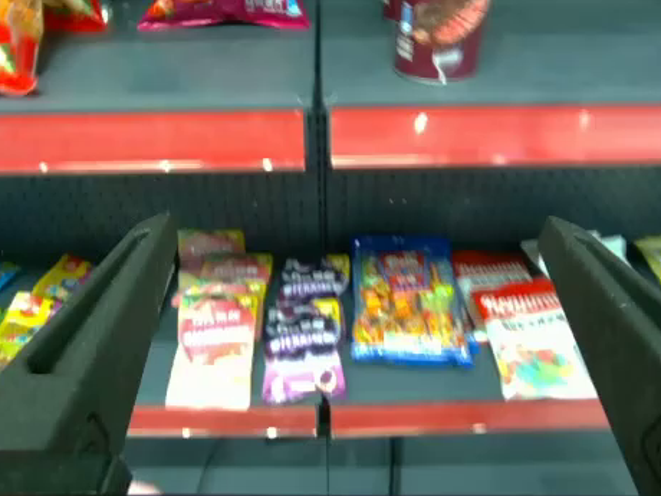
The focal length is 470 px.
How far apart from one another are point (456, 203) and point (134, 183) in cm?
51.0

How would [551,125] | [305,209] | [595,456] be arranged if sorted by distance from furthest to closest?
[595,456] → [305,209] → [551,125]

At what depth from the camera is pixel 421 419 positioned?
607mm

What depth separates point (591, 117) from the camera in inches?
12.85

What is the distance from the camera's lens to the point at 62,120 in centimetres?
33.2

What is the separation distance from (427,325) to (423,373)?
0.065 metres

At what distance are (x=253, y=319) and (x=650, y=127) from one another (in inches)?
19.82

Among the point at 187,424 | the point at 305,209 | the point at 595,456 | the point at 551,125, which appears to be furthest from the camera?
the point at 595,456

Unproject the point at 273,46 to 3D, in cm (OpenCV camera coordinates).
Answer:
(-5.0, -18.3, 42.8)

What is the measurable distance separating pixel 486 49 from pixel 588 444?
0.924m

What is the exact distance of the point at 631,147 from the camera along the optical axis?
0.335 metres

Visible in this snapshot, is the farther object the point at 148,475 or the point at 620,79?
the point at 148,475

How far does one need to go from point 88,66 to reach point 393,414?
511mm

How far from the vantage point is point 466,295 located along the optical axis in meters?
0.706

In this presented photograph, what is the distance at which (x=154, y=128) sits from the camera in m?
0.332

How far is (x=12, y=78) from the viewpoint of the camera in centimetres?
34.9

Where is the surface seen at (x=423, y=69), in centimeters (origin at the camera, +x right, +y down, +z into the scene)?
(7.1, -13.4, 35.4)

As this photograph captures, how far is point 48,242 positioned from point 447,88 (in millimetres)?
734

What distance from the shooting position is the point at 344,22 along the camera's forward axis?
1.548ft

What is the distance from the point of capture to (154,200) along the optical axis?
0.746m

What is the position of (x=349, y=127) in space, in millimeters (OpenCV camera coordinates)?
(15, -84, 329)

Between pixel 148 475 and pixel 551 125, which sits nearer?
pixel 551 125

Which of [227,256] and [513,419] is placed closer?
[513,419]
